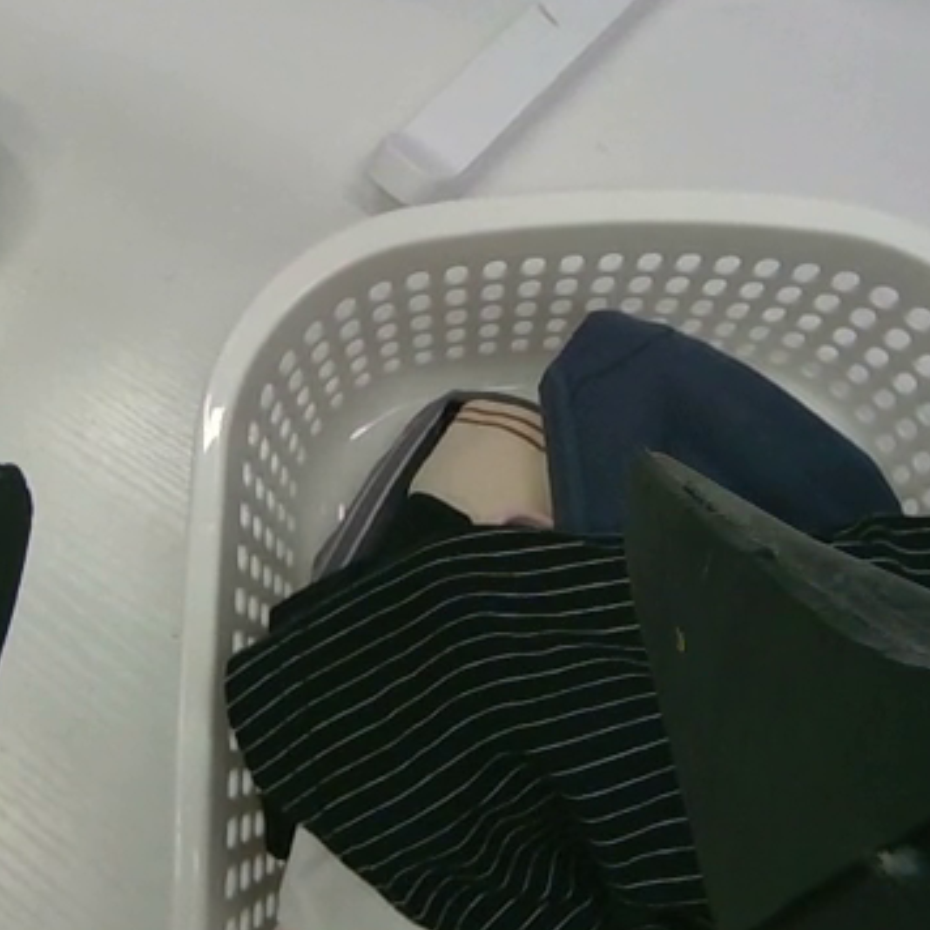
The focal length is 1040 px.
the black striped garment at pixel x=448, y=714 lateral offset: Right by 0.9 in.
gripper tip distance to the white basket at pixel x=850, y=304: 8.8 in.
